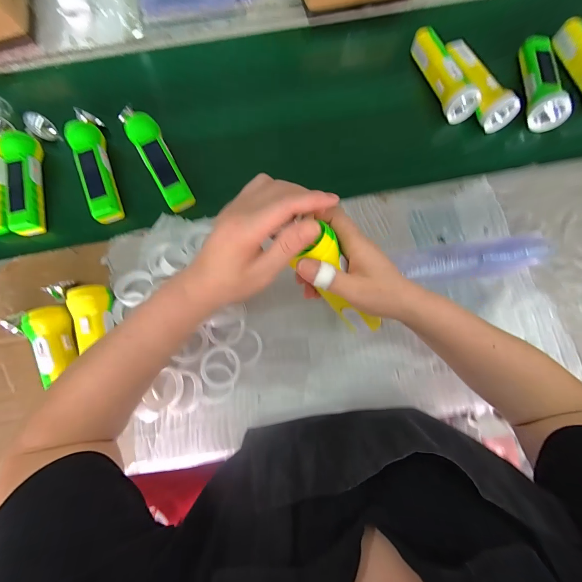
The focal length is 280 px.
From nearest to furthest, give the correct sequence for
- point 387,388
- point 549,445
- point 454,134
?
point 549,445
point 387,388
point 454,134

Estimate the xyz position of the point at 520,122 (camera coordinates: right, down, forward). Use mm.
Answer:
(375, -275, 455)

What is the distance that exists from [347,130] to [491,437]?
62.8 centimetres

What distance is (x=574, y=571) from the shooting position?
15.2 cm

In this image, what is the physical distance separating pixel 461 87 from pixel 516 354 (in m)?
0.396

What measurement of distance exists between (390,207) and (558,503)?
0.371 metres

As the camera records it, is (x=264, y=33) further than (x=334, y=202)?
Yes

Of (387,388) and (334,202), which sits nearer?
(334,202)

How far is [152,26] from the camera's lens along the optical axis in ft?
1.594

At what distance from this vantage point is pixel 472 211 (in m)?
0.431

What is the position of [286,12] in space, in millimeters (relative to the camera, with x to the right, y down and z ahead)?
(-9, -500, 501)

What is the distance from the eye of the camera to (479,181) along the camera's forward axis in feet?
1.422

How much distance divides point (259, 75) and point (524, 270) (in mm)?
571

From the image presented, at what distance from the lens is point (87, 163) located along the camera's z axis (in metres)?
0.434

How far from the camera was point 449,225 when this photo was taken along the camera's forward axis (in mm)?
431

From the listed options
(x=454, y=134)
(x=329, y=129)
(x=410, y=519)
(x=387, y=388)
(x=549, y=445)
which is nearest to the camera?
(x=410, y=519)

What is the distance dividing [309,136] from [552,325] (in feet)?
1.742

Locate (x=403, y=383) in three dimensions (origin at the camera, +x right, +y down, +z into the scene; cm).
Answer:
(15.5, 12.7, 38.2)

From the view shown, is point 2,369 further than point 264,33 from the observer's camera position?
No

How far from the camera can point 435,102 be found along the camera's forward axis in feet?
1.547

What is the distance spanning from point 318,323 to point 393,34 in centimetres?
53.1

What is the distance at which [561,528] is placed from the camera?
175mm

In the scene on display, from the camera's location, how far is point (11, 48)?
475 millimetres
